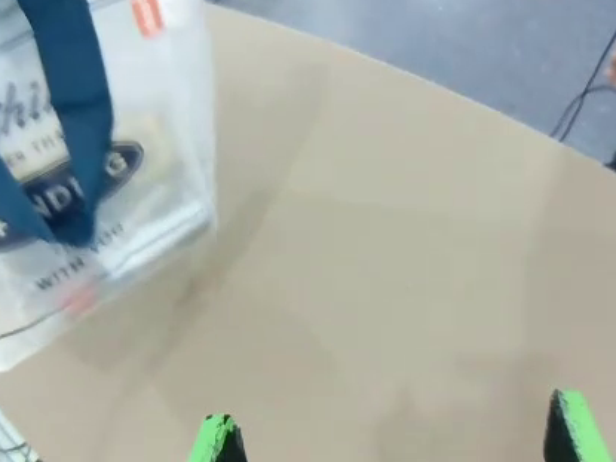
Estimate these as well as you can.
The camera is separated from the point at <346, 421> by 19.0 inches.
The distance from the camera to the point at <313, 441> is 19.0 inches.
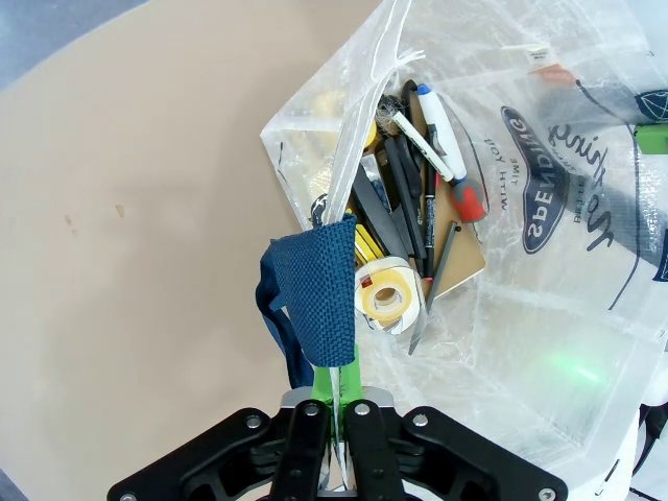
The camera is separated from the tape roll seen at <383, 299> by 9.0 inches.
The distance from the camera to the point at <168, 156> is 12.6 inches.
